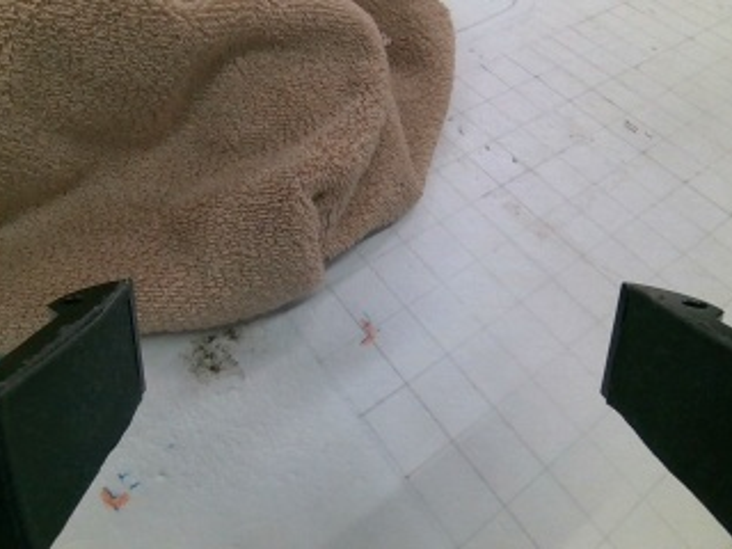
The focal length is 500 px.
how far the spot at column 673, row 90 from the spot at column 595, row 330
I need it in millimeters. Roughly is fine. approx 186 millimetres
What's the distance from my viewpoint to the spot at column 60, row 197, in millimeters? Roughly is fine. The camera is 159 millimetres from the spot at column 60, row 197.
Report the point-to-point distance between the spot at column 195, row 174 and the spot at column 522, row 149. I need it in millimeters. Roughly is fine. Looks like 163 millimetres.
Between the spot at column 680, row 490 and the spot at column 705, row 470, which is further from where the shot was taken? I'd go with the spot at column 680, row 490.
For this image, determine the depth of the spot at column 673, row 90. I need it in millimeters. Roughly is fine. It's 301 millimetres away.
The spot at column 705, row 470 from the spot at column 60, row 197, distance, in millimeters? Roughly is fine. About 182 millimetres apart.
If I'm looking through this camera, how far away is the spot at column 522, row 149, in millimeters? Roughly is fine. I'd say 254 millimetres.
